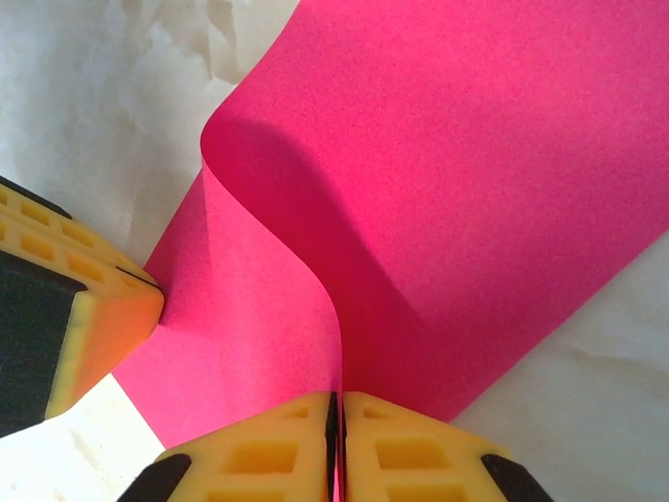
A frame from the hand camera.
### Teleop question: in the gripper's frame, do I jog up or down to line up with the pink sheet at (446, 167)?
up

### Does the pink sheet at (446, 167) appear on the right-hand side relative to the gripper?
yes

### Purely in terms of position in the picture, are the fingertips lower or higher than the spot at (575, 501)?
higher

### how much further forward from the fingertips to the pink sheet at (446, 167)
1.9 centimeters

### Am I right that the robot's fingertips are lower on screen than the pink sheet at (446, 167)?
yes

